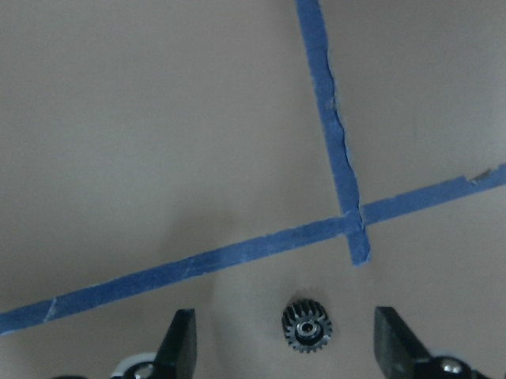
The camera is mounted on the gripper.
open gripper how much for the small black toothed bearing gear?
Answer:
~2.2 cm
